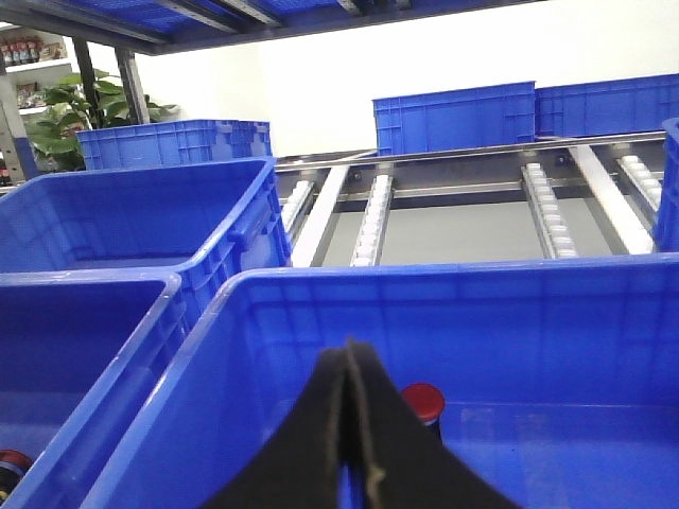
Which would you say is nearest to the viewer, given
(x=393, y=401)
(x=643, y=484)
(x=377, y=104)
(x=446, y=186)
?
(x=393, y=401)

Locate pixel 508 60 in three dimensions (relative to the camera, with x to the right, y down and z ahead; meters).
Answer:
(0.666, -0.701, 2.031)

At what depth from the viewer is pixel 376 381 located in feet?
0.31

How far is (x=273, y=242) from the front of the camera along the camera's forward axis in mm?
762

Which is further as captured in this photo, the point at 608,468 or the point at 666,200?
the point at 666,200

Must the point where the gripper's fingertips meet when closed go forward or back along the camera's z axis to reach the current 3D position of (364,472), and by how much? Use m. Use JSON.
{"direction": "back", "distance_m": 0.044}

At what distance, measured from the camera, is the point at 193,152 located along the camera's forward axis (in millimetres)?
1595

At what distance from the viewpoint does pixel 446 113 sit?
1450mm

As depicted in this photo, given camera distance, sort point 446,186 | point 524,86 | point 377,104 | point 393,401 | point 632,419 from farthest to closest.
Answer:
point 377,104 > point 524,86 > point 446,186 > point 632,419 > point 393,401

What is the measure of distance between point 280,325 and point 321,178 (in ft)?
2.20

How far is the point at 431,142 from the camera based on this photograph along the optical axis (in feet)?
4.84

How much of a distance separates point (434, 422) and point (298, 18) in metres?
1.92

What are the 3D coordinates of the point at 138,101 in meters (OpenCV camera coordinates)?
(-0.795, -0.568, 2.115)

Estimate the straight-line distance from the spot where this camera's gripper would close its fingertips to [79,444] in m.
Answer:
0.31

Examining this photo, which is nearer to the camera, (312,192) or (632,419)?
(632,419)

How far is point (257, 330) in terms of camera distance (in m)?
0.51

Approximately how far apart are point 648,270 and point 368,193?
0.75 metres

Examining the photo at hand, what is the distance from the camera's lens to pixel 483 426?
1.633 feet

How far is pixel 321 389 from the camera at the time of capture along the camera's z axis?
0.09 m

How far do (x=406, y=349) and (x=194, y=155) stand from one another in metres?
1.26

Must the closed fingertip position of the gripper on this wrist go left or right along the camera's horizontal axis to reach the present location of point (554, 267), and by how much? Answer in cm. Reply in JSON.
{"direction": "right", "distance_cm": 17.8}

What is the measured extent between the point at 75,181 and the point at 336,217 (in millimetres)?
456

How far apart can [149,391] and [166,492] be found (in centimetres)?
9.3

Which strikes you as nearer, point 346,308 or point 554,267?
point 554,267

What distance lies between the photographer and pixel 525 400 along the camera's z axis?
20.01 inches

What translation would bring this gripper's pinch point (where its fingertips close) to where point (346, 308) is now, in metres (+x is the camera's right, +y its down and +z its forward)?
(0.007, 0.030, 0.373)

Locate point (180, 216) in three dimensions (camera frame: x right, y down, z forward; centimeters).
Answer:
(-25.6, -4.2, 86.4)
